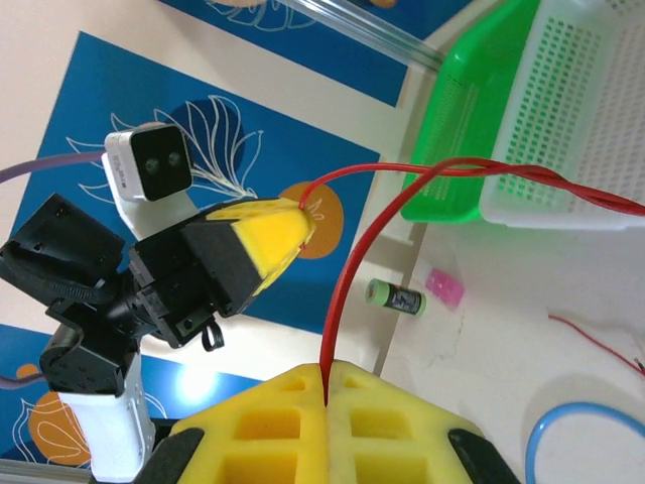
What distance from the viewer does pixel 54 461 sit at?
0.716 metres

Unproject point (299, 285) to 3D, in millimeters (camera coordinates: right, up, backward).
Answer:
(-43, -92, -833)

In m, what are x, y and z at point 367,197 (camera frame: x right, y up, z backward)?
(0.102, 0.098, -0.866)

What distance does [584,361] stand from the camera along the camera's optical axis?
1.447 feet

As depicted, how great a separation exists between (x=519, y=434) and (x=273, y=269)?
44.5 centimetres

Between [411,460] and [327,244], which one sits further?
[327,244]

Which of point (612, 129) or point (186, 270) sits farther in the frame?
point (612, 129)

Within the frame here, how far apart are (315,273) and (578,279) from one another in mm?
488

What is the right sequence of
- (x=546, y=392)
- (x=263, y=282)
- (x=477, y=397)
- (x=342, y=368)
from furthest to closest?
(x=477, y=397)
(x=546, y=392)
(x=263, y=282)
(x=342, y=368)

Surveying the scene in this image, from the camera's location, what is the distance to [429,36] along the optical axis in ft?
2.689

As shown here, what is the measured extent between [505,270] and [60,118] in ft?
2.595

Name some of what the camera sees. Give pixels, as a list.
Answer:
- red cable [353,272]

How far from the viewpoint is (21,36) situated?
673 millimetres

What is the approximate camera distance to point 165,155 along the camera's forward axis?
0.243m

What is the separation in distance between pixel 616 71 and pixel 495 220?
0.842ft

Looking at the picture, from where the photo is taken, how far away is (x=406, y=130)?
88.3 centimetres

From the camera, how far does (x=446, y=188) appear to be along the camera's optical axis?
78.0cm

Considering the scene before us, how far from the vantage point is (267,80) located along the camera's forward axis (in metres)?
0.793
